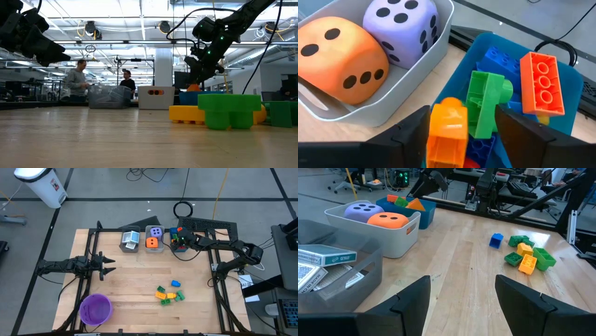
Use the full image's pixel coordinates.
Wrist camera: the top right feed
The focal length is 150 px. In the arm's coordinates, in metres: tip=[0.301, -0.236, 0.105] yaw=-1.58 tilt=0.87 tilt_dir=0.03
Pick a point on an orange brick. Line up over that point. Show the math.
Orange brick: pixel (448, 131)
Spot straight below the gripper: (461, 114)
Error right in the image ≈ -0.010 m
Error up in the image ≈ -0.013 m
Image right, in the arm's axes = (cos(yaw), sin(yaw)) = (cos(-1.58), sin(-1.58)) = (-0.009, -1.000)
Image up, in the arm's axes = (-sin(yaw), cos(yaw)) = (1.000, -0.009)
Move = error right · image right + error up · image up = -0.010 · (-0.009, -1.000) + (-0.013) · (1.000, -0.009) = (-0.013, 0.010) m
New position = tip + move = (0.301, -0.236) + (-0.013, 0.010) = (0.288, -0.226) m
Length of the move = √((-0.013)² + 0.010²) = 0.016 m
Already lined up (within 0.02 m)? 0.016 < 0.02, so yes
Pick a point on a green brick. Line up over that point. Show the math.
Green brick: pixel (487, 103)
Spot straight below the gripper: (461, 114)
Error right in the image ≈ 0.025 m
Error up in the image ≈ 0.015 m
Image right, in the arm's axes = (cos(yaw), sin(yaw)) = (cos(-1.58), sin(-1.58)) = (-0.009, -1.000)
Image up, in the arm's axes = (-sin(yaw), cos(yaw)) = (1.000, -0.009)
Move = error right · image right + error up · image up = 0.025 · (-0.009, -1.000) + 0.015 · (1.000, -0.009) = (0.015, -0.025) m
New position = tip + move = (0.301, -0.236) + (0.015, -0.025) = (0.316, -0.261) m
Length of the move = √(0.015² + (-0.025)²) = 0.029 m
Already lined up (within 0.02 m)? 0.029 ≥ 0.02, so no
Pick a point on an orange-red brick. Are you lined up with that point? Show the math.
Orange-red brick: pixel (540, 84)
Spot straight below the gripper: (461, 114)
Error right in the image ≈ 0.085 m
Error up in the image ≈ 0.040 m
Image right, in the arm's axes = (cos(yaw), sin(yaw)) = (cos(-1.58), sin(-1.58)) = (-0.009, -1.000)
Image up, in the arm's axes = (-sin(yaw), cos(yaw)) = (1.000, -0.009)
Move = error right · image right + error up · image up = 0.085 · (-0.009, -1.000) + 0.040 · (1.000, -0.009) = (0.039, -0.085) m
New position = tip + move = (0.301, -0.236) + (0.039, -0.085) = (0.340, -0.321) m
Length of the move = √(0.039² + (-0.085)²) = 0.094 m
Lined up (within 0.02 m)? 0.094 ≥ 0.02, so no
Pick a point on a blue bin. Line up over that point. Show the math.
Blue bin: pixel (573, 88)
Spot straight below the gripper: (461, 114)
Error right in the image ≈ 0.129 m
Error up in the image ≈ 0.042 m
Image right, in the arm's axes = (cos(yaw), sin(yaw)) = (cos(-1.58), sin(-1.58)) = (-0.009, -1.000)
Image up, in the arm's axes = (-sin(yaw), cos(yaw)) = (1.000, -0.009)
Move = error right · image right + error up · image up = 0.129 · (-0.009, -1.000) + 0.042 · (1.000, -0.009) = (0.041, -0.129) m
New position = tip + move = (0.301, -0.236) + (0.041, -0.129) = (0.342, -0.365) m
Length of the move = √(0.041² + (-0.129)²) = 0.135 m
Already lined up (within 0.02 m)? 0.135 ≥ 0.02, so no
